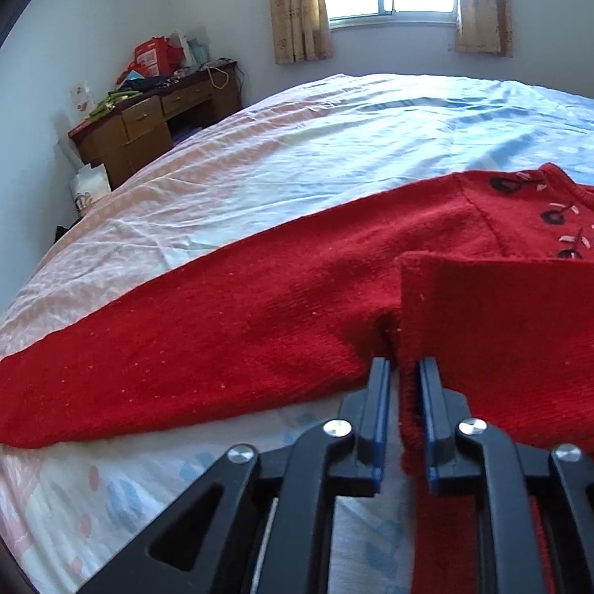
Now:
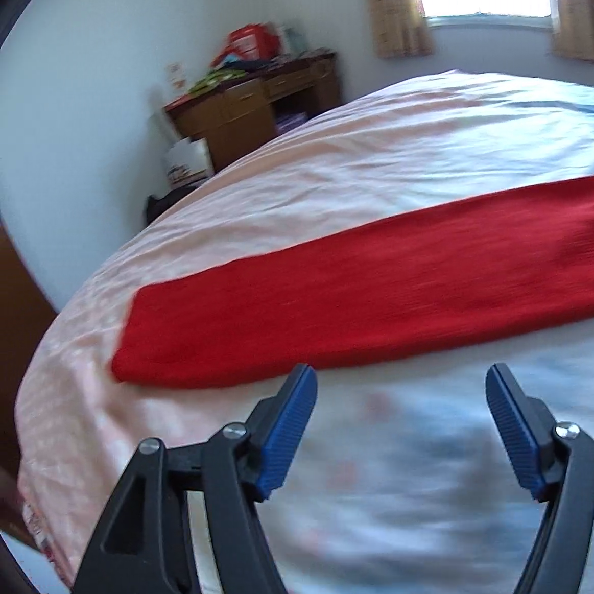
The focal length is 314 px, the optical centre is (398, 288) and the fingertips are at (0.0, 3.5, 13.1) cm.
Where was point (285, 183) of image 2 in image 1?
[102, 241]
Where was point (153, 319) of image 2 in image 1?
[5, 389]
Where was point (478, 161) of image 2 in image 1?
[271, 191]
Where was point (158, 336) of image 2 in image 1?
[9, 403]
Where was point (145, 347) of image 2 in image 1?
[2, 414]
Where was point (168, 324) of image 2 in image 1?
[12, 393]
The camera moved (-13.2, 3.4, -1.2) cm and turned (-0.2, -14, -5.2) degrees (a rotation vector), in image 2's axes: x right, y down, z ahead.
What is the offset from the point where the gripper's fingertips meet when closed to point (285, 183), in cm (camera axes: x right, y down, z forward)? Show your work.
Same point in image 1: (102, 241)
Lens distortion: too large to triangulate
Depth by eye ≈ 30.6 cm
Right of the camera ≈ -12.0 cm
Down from the camera ≈ -11.3 cm
From the fingertips = (right, down, depth) - fingertips = (-12.0, -11.3, 30.6) - (0.0, 3.5, 13.1) = (-12.0, -14.8, 17.5) cm
Between the fingers? no
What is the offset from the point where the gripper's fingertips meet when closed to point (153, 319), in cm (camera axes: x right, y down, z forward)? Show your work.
Same point in image 1: (5, 389)
Lens distortion: too large to triangulate
Depth by eye ≈ 16.4 cm
Right of the camera ≈ -16.6 cm
Down from the camera ≈ 2.1 cm
From the fingertips = (right, down, depth) - fingertips = (-16.6, 2.1, 16.4) - (0.0, 3.5, 13.1) = (-16.6, -1.4, 3.3) cm
Between the fingers? no
